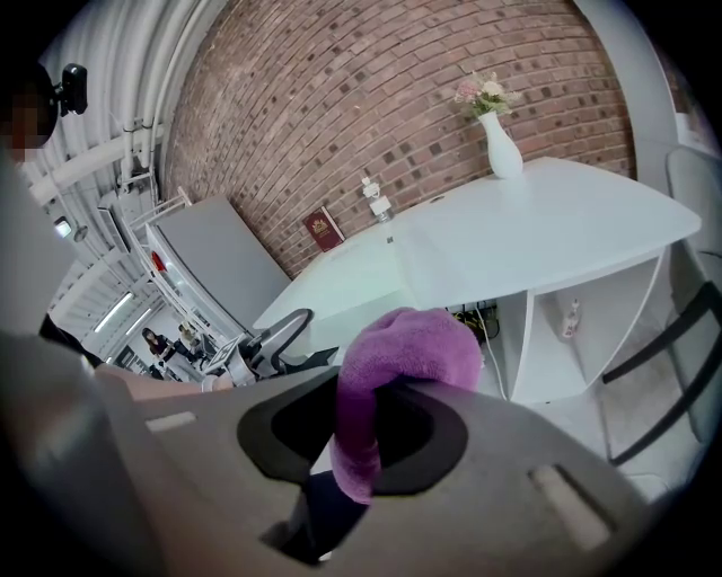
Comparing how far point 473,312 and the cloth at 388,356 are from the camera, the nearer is the cloth at 388,356.
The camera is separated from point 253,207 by 101.4 cm.
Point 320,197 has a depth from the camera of 82.6 cm.
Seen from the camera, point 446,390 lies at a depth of 6.5 cm.
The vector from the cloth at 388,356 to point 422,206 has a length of 67.6 cm.
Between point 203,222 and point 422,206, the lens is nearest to point 422,206.
